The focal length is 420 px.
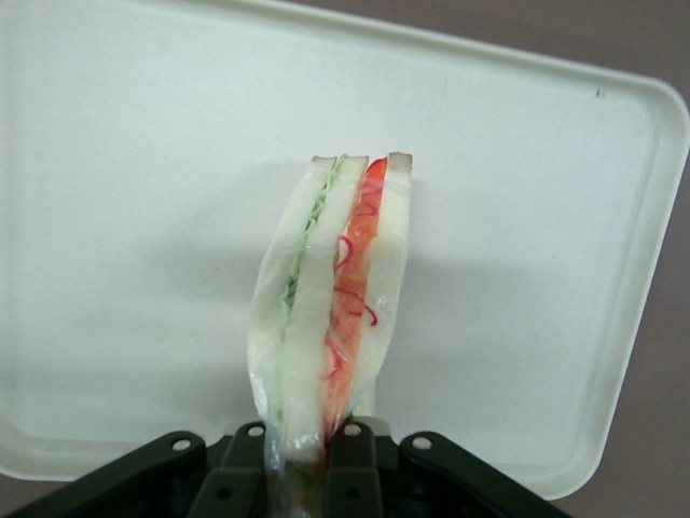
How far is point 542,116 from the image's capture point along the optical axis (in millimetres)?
238

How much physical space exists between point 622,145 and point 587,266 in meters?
0.074

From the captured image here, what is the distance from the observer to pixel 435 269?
247 mm

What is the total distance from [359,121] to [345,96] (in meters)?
0.015

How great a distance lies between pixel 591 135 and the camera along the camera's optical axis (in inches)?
9.55

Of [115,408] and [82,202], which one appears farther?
[115,408]

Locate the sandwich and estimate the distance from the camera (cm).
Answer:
(329, 312), 13.4 cm

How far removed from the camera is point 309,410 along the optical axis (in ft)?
0.384

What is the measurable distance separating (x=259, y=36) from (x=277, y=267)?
5.45 inches

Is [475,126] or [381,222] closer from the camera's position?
[381,222]

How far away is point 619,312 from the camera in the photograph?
0.267 meters

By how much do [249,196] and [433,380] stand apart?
157 mm

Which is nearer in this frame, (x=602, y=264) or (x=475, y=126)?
(x=475, y=126)

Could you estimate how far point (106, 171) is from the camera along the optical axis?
217mm

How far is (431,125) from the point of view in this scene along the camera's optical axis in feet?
0.761

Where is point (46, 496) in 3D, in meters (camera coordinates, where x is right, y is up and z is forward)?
(-0.065, -0.050, 0.091)

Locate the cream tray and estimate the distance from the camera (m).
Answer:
(129,216), 0.222 m

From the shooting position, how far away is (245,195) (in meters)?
0.227

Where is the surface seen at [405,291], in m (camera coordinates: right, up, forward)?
(0.034, -0.016, 0.248)
